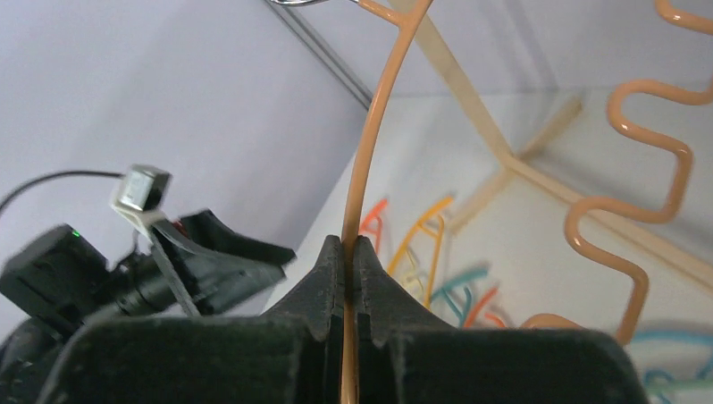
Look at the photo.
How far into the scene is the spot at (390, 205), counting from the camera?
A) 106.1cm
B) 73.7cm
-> B
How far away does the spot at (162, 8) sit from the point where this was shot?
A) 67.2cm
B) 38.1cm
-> A
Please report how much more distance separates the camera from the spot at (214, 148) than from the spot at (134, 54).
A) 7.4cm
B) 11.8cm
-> B
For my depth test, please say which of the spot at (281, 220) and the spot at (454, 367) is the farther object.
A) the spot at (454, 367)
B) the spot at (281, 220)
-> B
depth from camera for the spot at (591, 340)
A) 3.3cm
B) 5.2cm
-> A
